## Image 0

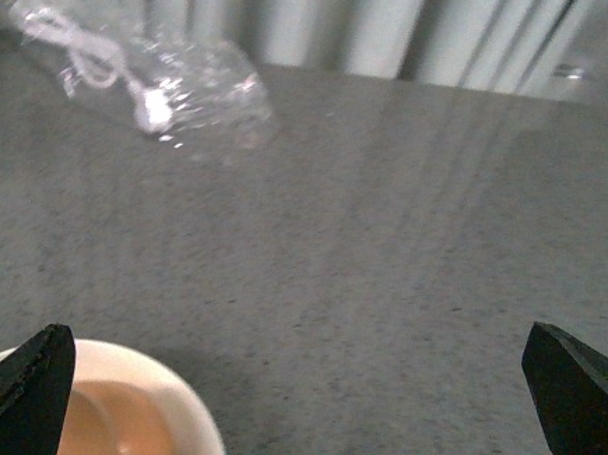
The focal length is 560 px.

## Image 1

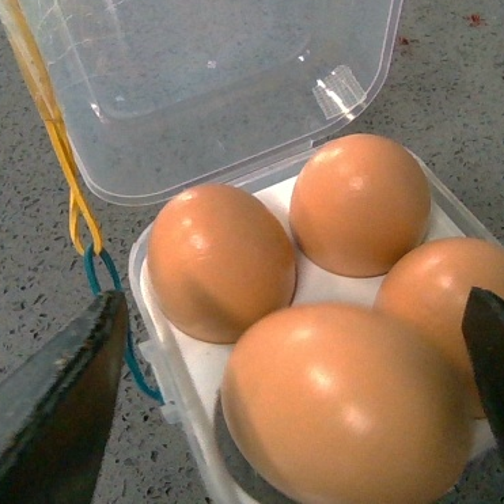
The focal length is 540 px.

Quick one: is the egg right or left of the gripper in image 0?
Left.
